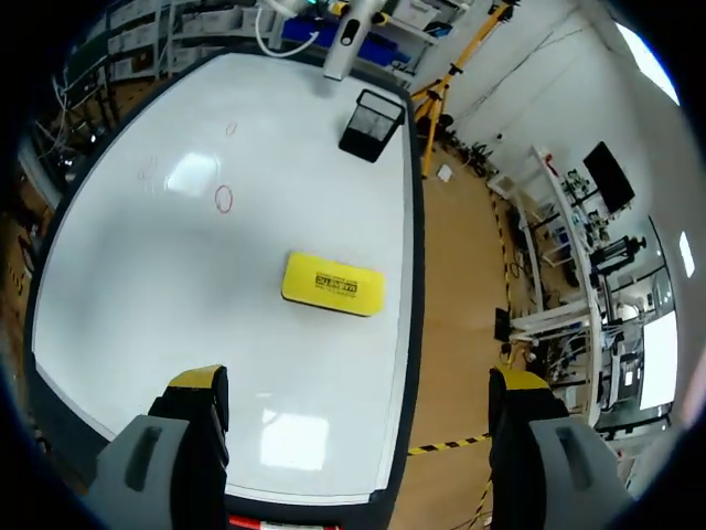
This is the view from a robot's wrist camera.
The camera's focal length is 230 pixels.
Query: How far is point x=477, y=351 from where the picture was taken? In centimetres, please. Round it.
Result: Close to 133 cm.
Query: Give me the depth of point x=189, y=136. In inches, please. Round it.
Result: Maybe 10 in.
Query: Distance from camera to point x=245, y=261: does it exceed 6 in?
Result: Yes.
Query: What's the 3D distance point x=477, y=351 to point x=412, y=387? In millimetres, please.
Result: Somewhere around 1337 mm.
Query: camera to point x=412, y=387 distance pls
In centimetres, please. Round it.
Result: The camera is 27 cm from point x=412, y=387.
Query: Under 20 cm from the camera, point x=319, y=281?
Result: No.
